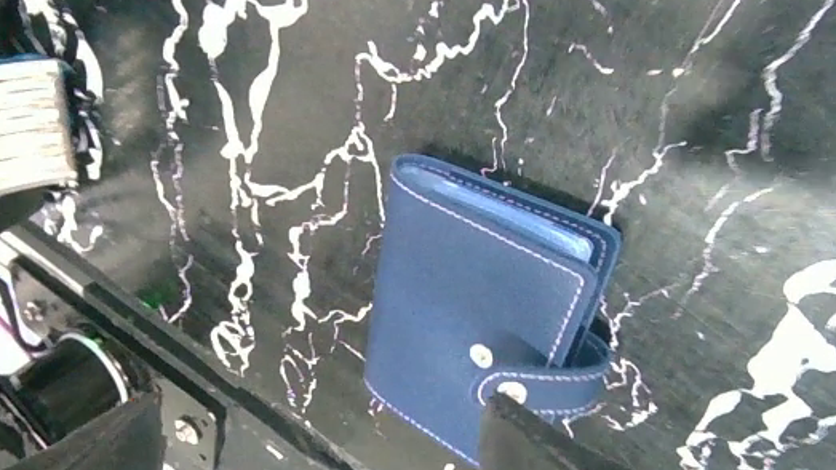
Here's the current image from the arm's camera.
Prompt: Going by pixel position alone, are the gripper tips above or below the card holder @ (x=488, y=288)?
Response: Below.

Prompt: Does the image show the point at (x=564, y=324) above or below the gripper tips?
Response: Above.

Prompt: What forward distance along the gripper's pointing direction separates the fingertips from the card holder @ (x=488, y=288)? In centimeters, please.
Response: 7.1 centimeters.

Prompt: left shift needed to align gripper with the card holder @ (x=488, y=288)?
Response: No.

